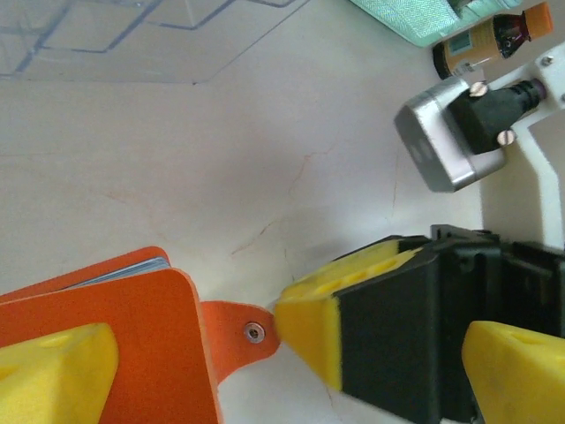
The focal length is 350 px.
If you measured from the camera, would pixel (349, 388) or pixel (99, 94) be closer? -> Pixel (349, 388).
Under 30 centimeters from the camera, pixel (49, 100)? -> Yep.
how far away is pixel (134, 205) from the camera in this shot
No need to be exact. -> 15 centimeters.
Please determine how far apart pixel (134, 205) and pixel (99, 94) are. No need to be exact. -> 5 centimeters.
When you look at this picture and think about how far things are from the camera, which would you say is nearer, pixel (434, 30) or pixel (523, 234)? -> Pixel (523, 234).
